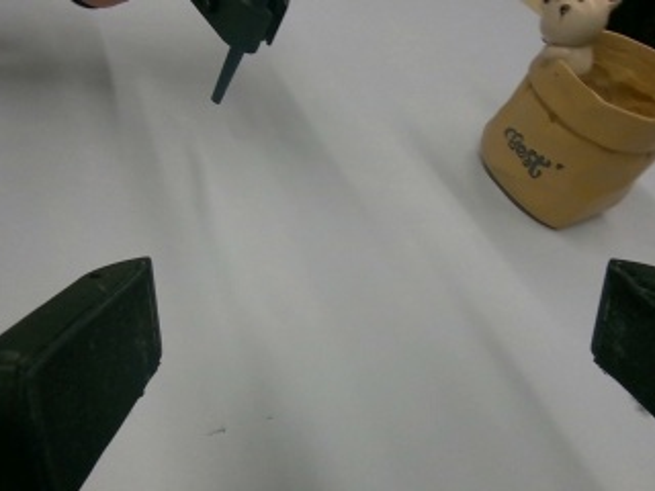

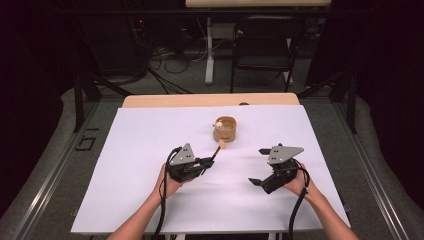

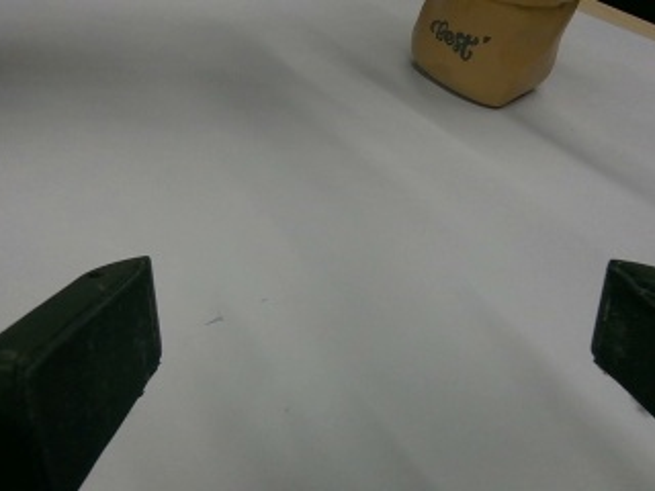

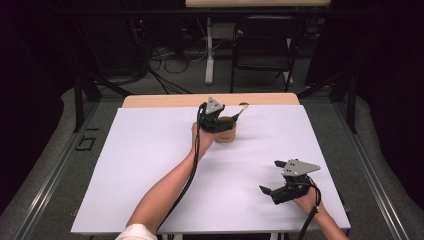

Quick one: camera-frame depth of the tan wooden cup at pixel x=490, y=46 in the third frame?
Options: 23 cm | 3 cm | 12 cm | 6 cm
23 cm
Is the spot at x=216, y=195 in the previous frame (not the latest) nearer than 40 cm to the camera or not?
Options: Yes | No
Yes
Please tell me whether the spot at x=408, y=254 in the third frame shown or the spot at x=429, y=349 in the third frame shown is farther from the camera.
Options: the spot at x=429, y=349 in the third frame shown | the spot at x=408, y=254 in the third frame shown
the spot at x=408, y=254 in the third frame shown
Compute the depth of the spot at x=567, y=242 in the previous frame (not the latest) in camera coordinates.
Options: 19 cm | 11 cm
19 cm
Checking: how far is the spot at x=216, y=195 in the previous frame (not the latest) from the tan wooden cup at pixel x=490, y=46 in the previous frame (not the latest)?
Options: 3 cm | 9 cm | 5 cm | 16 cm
16 cm
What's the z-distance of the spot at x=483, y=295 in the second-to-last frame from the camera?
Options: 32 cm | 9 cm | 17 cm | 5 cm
17 cm
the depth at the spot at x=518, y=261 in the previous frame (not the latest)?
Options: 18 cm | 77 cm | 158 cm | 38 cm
18 cm
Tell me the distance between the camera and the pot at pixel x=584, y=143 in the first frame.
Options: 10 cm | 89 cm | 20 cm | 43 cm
20 cm
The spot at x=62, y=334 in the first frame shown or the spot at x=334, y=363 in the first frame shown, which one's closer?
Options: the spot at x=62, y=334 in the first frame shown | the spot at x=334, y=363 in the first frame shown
the spot at x=62, y=334 in the first frame shown
